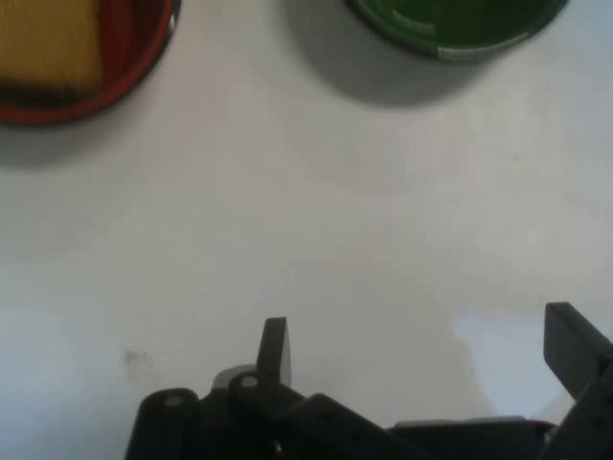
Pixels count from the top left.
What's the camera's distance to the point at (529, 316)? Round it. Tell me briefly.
I'd estimate 38 cm.
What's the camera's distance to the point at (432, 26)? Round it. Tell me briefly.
I'd estimate 37 cm.
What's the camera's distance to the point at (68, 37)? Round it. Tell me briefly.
I'd estimate 32 cm.
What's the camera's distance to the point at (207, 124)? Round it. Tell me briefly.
I'd estimate 36 cm.
